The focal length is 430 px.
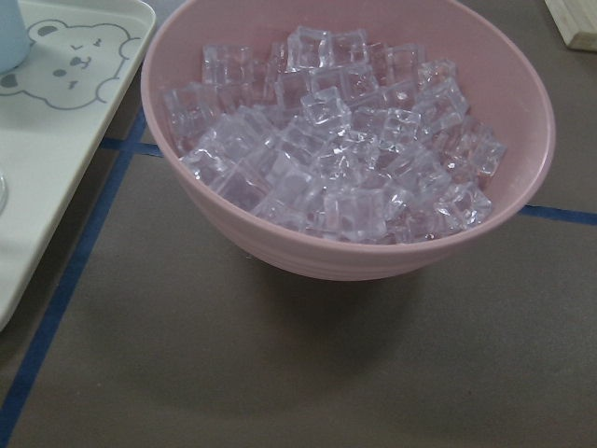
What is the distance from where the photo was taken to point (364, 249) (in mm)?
161

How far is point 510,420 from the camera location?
0.22m

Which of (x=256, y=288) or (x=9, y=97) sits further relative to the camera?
(x=9, y=97)

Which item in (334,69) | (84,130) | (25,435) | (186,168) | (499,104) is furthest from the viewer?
(84,130)

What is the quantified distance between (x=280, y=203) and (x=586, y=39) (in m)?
0.39

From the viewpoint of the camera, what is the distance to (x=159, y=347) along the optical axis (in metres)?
0.23

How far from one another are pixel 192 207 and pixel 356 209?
0.12 metres

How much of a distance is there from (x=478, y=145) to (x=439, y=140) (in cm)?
2.1

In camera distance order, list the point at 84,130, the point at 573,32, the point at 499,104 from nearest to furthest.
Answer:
the point at 499,104 → the point at 84,130 → the point at 573,32

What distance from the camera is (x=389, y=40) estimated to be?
0.29 metres

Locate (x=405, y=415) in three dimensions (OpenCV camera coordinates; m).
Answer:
(0.054, 0.096, 0.221)

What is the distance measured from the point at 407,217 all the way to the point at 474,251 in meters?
0.08

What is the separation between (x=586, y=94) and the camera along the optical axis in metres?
0.38

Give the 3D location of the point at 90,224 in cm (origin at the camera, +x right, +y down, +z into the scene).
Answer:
(-12.6, -0.1, 26.2)

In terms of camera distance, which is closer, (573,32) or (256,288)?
(256,288)

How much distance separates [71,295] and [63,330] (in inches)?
0.79

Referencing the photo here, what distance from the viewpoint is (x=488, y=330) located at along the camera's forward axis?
250mm

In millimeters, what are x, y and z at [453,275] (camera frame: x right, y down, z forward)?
(95, 30, 267)

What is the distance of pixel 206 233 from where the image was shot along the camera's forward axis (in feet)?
0.88

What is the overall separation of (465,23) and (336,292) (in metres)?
0.18

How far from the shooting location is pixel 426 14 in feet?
0.88

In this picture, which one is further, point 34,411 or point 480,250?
point 480,250

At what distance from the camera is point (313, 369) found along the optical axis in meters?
0.23
